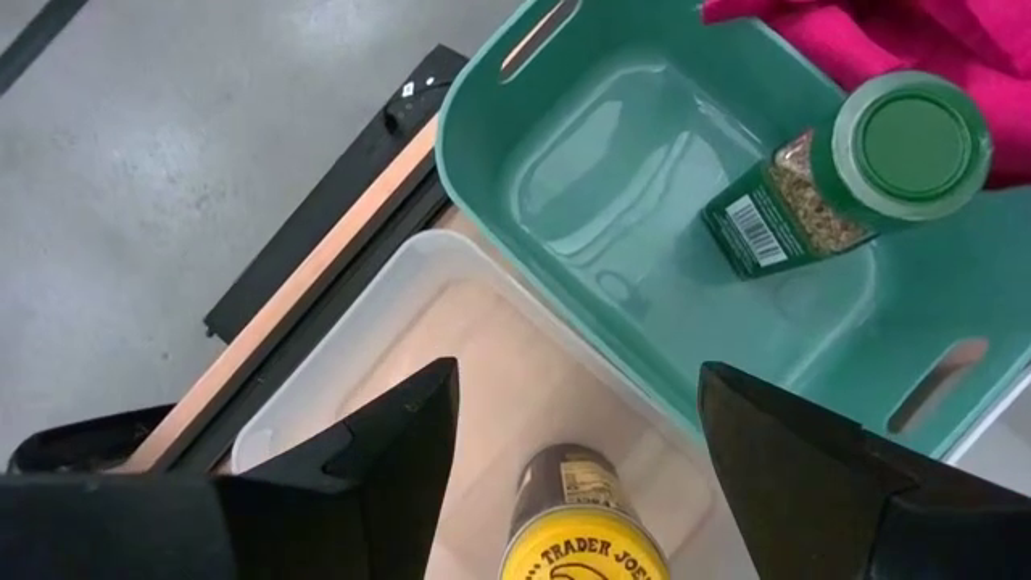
farther target (the teal bin, the yellow lid) = the teal bin
the green-lidded jar breadth = 37 millimeters
the green-lidded jar real-world length = 106 millimeters
camera depth of the green-lidded jar = 146 millimeters
